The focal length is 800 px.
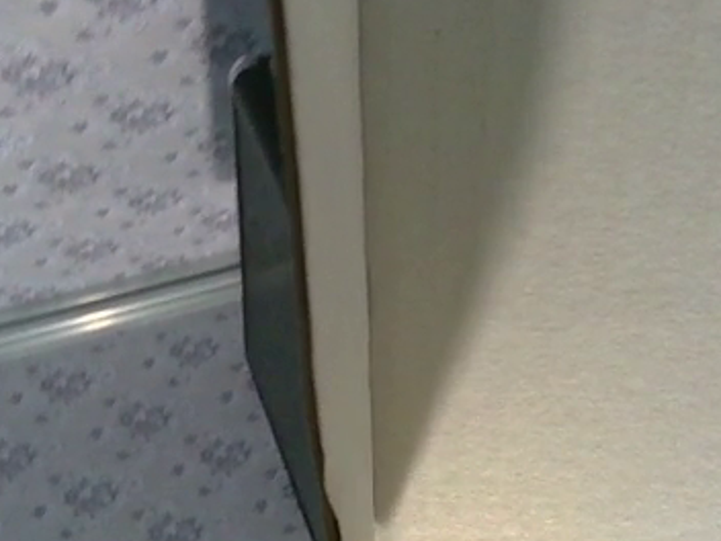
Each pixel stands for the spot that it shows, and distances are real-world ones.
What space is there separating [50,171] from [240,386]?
28.9 cm

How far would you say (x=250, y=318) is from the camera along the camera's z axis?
0.558 meters

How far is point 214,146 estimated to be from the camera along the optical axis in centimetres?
68.2

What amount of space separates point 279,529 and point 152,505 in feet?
0.399

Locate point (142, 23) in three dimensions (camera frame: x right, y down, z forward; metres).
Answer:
(-0.147, -0.166, 0.544)

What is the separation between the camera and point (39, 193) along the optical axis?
0.655 meters

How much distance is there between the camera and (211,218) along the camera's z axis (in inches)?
30.58

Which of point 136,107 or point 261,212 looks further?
point 136,107

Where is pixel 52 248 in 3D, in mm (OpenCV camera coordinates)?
(-282, -19, 728)

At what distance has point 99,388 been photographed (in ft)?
2.589

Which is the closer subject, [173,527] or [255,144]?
[255,144]

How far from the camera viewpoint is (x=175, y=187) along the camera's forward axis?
2.341ft

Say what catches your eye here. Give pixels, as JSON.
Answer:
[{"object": "paper box", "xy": [676, 333]}]

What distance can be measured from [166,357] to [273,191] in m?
0.473

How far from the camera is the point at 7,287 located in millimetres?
753

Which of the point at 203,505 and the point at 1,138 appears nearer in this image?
the point at 1,138

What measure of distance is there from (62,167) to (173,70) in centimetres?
12.9

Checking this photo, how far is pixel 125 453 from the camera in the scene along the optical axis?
0.760 meters
